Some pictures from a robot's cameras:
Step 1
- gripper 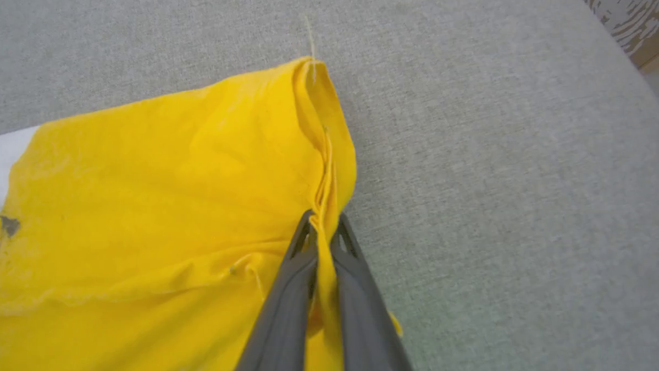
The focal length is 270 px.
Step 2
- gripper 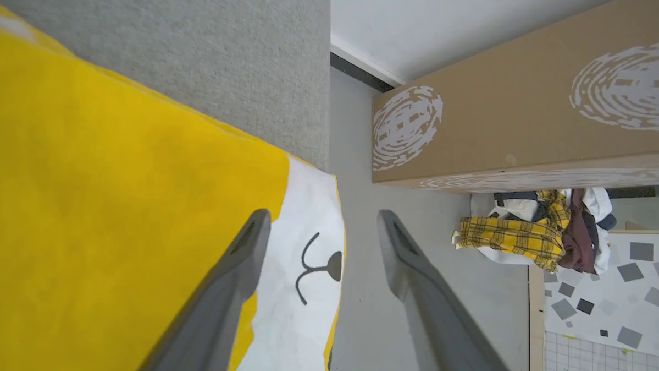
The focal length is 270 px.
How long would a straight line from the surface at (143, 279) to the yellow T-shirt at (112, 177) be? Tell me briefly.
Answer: They're about 43 millimetres apart.
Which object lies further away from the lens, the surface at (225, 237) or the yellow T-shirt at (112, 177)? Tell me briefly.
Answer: It would be the surface at (225, 237).
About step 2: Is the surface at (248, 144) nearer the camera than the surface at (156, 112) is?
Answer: Nope.
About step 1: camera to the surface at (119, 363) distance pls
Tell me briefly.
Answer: The camera is 103 millimetres from the surface at (119, 363).
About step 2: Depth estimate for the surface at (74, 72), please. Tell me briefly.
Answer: The depth is 97 millimetres.
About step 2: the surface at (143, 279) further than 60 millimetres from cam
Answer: Yep.
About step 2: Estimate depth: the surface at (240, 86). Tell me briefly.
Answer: Somewhere near 151 millimetres.
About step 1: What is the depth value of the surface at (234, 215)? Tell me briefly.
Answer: Approximately 119 millimetres.
